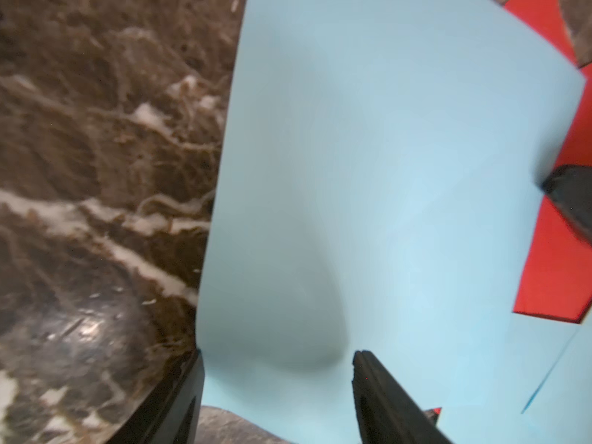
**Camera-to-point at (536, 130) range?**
135 millimeters

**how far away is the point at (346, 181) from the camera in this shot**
103 millimeters

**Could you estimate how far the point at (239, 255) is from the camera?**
93 millimeters

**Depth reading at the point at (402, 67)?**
103 millimeters

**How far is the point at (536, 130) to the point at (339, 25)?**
115 millimeters

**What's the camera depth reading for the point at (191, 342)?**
92 millimeters

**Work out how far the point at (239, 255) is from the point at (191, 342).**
36 millimeters

